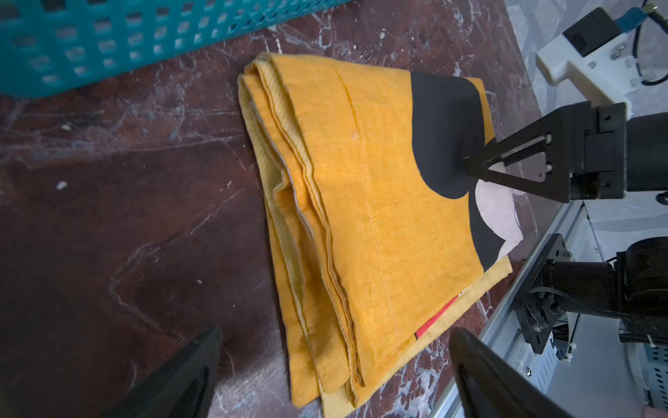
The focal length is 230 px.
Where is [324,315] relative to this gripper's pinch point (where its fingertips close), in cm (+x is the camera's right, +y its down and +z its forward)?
(-0.5, 1.2, 5.0)

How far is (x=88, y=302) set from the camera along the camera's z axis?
10.2 centimetres

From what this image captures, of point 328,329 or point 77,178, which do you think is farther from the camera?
point 328,329

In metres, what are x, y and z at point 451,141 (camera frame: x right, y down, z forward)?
(0.123, -0.064, 0.243)

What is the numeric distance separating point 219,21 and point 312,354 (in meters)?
0.184

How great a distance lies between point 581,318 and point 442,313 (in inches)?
15.45

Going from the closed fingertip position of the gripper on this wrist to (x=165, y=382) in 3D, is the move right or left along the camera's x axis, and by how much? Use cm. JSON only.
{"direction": "left", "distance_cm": 4.8}

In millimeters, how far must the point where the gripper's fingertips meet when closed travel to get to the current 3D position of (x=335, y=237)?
57

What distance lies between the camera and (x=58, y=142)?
0.344 feet

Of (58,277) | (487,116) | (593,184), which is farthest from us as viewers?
(487,116)

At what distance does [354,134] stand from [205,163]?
9.6 cm

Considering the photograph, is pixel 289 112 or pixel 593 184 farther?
pixel 593 184

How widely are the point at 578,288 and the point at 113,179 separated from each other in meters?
0.468

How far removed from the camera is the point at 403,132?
0.653ft

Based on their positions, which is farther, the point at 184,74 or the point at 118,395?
the point at 184,74

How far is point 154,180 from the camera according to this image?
0.121 metres

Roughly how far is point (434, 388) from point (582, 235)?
509 mm

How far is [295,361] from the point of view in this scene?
5.56 inches

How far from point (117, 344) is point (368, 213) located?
0.147 meters

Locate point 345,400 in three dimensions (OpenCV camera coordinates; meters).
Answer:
(0.008, 0.117, 0.152)

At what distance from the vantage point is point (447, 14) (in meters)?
0.321

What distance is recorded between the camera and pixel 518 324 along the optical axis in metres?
0.291

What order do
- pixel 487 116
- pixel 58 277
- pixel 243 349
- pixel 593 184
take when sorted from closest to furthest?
pixel 58 277 → pixel 243 349 → pixel 593 184 → pixel 487 116

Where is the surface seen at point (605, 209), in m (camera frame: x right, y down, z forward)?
(0.584, 0.004, 0.498)

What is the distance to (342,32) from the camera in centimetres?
21.0

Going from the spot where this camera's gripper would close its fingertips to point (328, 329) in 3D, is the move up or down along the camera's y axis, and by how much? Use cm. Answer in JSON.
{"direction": "down", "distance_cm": 2.0}

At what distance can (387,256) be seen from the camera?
172 mm
